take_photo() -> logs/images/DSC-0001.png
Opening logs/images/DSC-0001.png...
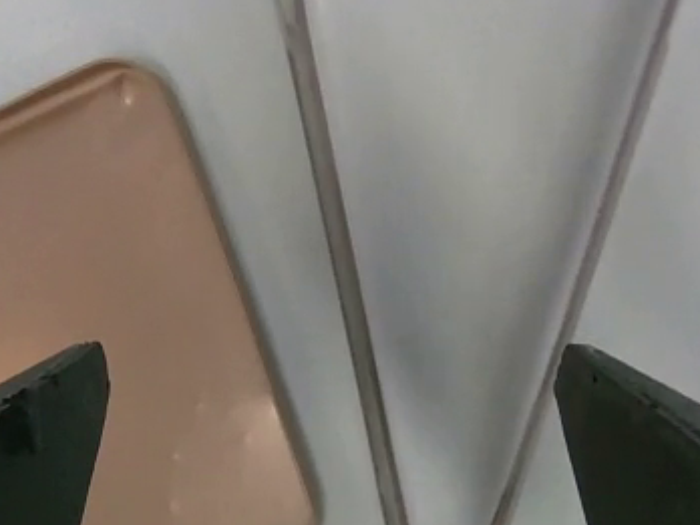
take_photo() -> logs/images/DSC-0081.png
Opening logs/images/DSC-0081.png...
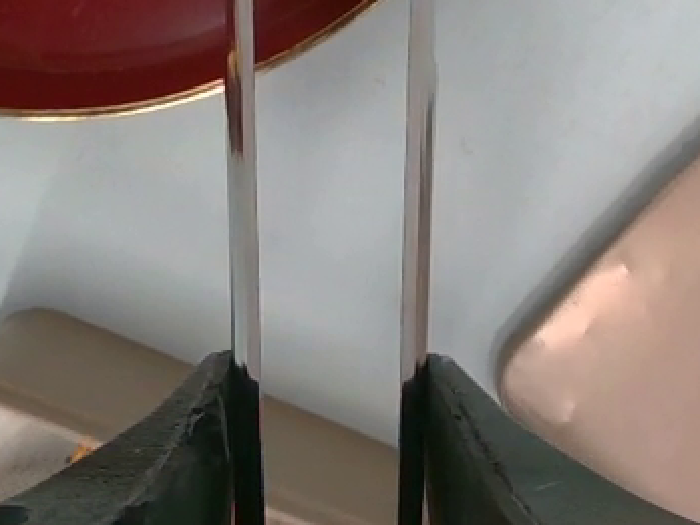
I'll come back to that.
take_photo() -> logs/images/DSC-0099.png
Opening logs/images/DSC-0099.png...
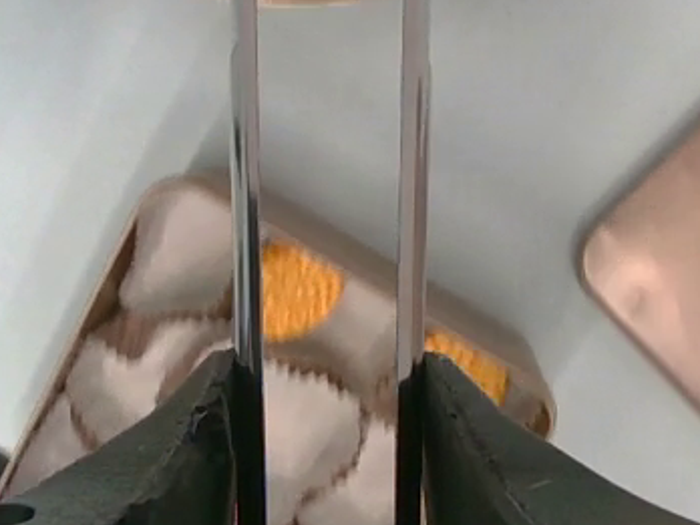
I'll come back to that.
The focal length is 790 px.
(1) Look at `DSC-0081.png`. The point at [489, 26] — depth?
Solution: 241 mm
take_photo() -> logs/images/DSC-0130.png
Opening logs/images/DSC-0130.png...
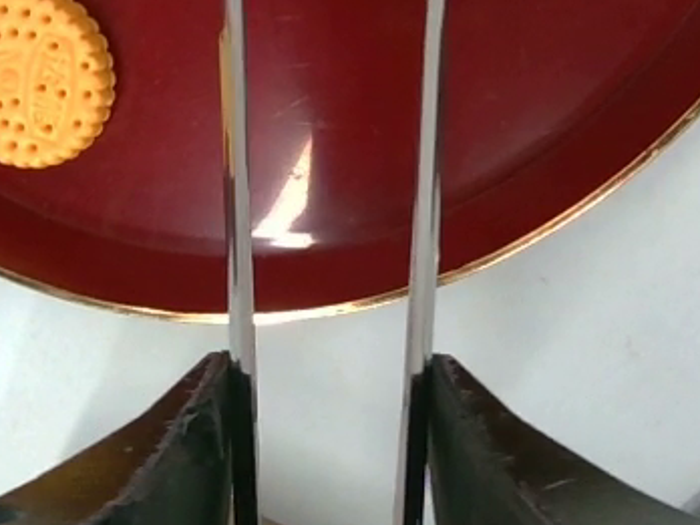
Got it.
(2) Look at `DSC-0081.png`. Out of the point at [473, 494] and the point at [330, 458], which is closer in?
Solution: the point at [473, 494]
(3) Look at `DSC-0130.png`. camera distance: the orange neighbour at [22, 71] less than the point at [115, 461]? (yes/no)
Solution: no
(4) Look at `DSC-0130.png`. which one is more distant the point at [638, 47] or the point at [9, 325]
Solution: the point at [9, 325]
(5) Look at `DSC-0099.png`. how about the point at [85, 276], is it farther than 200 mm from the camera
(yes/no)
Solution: yes
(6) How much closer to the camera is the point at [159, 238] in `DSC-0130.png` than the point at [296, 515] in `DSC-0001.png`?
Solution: 35 mm
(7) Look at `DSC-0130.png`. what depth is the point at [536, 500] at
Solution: 79 mm
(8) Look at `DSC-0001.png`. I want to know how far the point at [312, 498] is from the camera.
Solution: 258 mm
